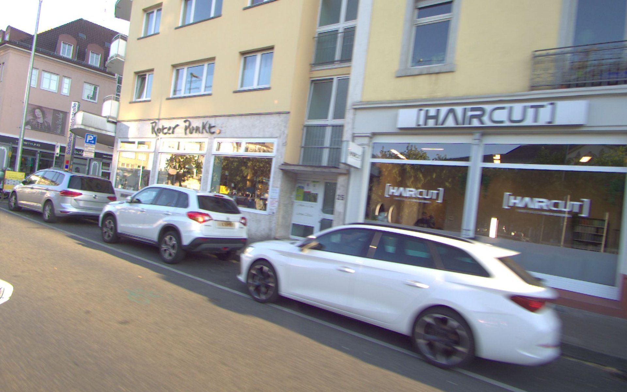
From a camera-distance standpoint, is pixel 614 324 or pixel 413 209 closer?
pixel 614 324

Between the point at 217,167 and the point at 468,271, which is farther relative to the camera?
the point at 217,167

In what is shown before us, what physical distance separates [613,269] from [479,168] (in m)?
3.28

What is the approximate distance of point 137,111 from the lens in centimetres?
1588

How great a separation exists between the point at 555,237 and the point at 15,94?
38.5 m

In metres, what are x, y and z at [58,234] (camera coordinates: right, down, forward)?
(-6.56, 0.73, 8.25)

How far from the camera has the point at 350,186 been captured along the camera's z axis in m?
9.64

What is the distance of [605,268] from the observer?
6684 millimetres

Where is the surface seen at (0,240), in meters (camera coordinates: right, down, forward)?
(-6.38, 0.71, 6.55)

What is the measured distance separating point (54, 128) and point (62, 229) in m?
26.7

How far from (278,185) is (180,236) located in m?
4.73

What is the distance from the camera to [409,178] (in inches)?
548

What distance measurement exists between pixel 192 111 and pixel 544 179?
13851 mm

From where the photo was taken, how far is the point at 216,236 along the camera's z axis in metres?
6.86

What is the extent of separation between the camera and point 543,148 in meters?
8.41

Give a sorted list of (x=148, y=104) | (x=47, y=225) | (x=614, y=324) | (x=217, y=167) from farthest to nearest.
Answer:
(x=148, y=104) > (x=217, y=167) > (x=47, y=225) > (x=614, y=324)

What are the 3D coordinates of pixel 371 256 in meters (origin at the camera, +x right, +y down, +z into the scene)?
(0.74, 0.64, 4.19)

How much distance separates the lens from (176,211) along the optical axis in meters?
6.85

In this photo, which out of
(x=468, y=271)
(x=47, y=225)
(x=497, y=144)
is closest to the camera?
(x=468, y=271)

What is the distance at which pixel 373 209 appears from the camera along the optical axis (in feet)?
37.1

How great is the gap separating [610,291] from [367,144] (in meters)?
6.29

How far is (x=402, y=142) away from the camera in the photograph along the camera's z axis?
29.7 ft
